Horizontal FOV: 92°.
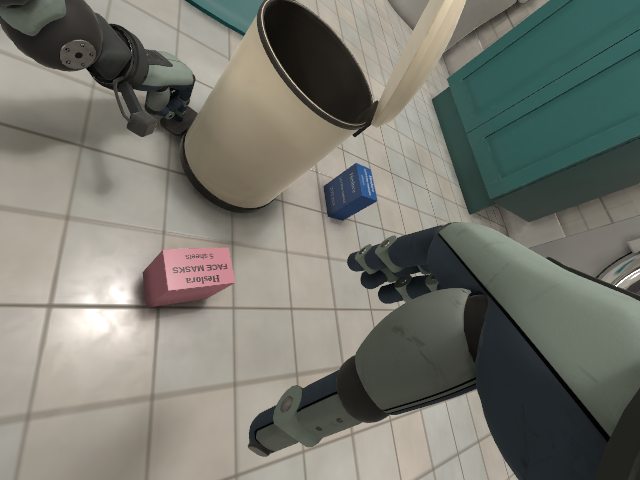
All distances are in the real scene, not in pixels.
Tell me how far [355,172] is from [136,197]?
1.231 ft

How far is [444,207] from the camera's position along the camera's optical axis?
107.1 cm

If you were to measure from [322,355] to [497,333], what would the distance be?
0.484 meters

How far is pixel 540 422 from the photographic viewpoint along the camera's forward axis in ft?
0.168

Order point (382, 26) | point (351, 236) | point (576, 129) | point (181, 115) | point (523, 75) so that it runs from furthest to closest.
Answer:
point (382, 26) → point (523, 75) → point (576, 129) → point (351, 236) → point (181, 115)

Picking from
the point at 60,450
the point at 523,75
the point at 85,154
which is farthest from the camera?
the point at 523,75

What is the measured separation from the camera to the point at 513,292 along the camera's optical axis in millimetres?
67

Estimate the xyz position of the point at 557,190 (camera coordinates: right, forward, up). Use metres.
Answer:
(0.845, 1.098, 0.176)

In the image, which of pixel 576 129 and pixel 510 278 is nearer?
pixel 510 278

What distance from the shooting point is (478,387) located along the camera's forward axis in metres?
0.067

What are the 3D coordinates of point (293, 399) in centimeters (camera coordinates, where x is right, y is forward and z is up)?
(-0.9, 10.4, -5.4)

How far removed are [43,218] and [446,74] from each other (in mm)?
2004

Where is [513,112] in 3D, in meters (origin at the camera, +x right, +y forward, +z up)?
(0.682, 1.088, 0.449)

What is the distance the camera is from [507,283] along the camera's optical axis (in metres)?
0.071

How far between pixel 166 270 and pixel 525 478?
328 millimetres

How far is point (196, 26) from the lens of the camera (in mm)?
593

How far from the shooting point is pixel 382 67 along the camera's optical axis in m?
1.158

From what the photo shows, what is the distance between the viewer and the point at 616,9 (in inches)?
36.15

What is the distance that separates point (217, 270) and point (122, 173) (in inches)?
7.70

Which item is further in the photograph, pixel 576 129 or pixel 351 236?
pixel 576 129

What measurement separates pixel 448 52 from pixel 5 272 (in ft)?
7.170

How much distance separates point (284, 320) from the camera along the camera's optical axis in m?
0.489

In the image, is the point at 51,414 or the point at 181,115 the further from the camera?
the point at 181,115
